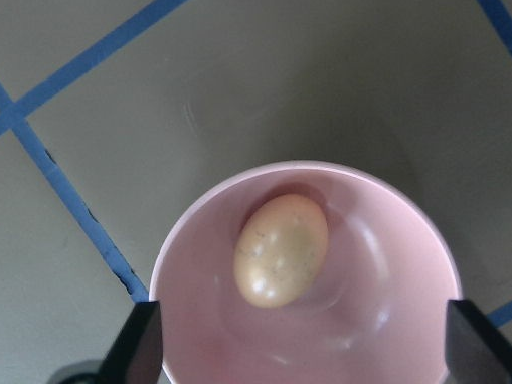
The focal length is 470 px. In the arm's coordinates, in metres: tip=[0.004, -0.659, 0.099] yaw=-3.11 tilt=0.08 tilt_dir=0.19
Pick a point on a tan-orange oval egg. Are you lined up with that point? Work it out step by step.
Tan-orange oval egg: pixel (282, 249)
Spot straight below the gripper: (300, 251)
Error right in the picture ≈ -0.009 m
Error up in the picture ≈ 0.001 m
Picture right, in the arm's axes = (cos(yaw), sin(yaw)) = (cos(-3.11), sin(-3.11)) = (-1.000, -0.032)
Picture up, in the arm's axes = (-sin(yaw), cos(yaw)) = (0.032, -1.000)
Move = error right × picture right + error up × picture up = -0.009 × (-1.000, -0.032) + 0.001 × (0.032, -1.000) = (0.009, -0.001) m
Target = tip + move = (0.004, -0.659) + (0.009, -0.001) = (0.013, -0.660) m
Length of the move = √(0.009² + (-0.001)²) = 0.009 m
Lined up (within 0.02 m)? 0.009 < 0.02, so yes
